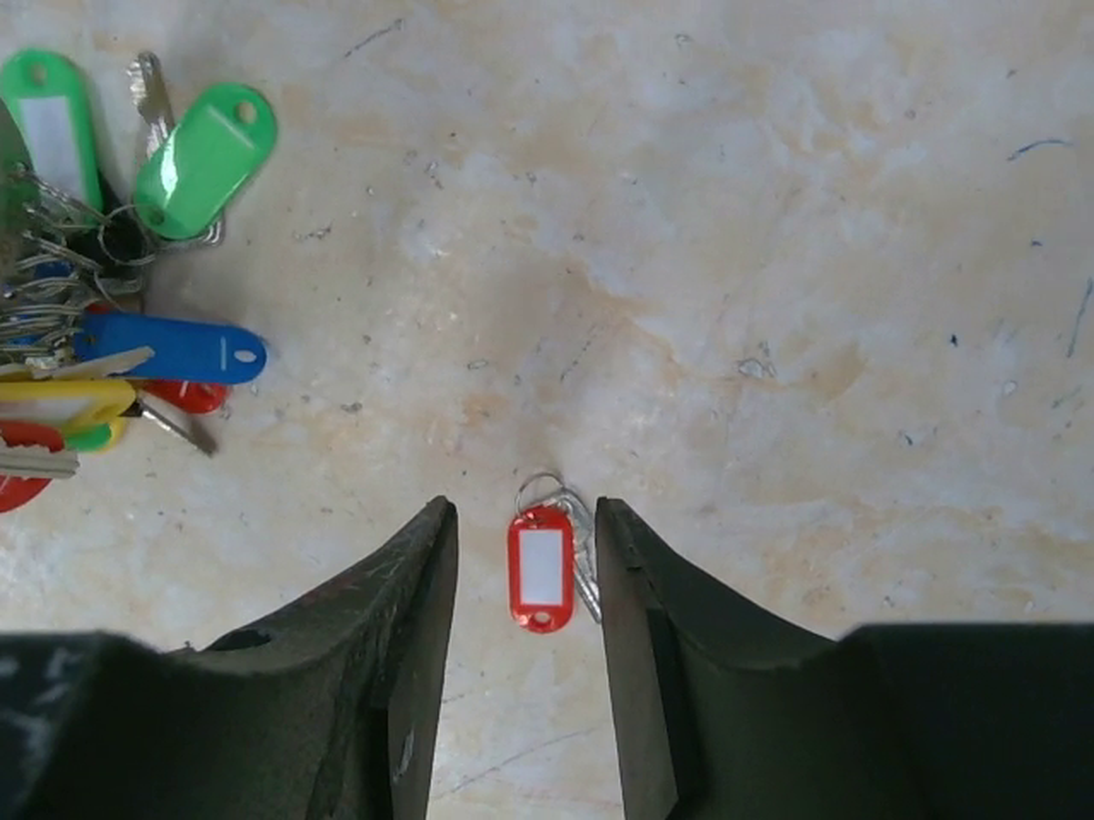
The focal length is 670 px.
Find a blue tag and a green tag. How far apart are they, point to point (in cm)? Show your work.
Blue tag: pixel (195, 351), depth ≈ 19.4 cm
Green tag: pixel (226, 135), depth ≈ 18.5 cm
Difference across the image ≈ 6.1 cm
Depth difference = 19.4 − 18.5 = 0.9 cm
Straight-line distance = √(difference across the image² + depth difference²) = √(6.1² + 0.9²) = 6.2 cm
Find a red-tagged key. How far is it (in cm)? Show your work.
Position in the image: (541, 533)
Edges: (508, 569), (573, 569)
Span in pixels = 573 − 508 = 65 px
Real span ≈ 2.2 cm
Distance from the camera = focal length × real span ÷ span in pixels = 670 × 2.2 ÷ 65 = 22.7 cm
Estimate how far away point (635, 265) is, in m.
0.20
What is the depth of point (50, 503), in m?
0.22
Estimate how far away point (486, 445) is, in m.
0.22
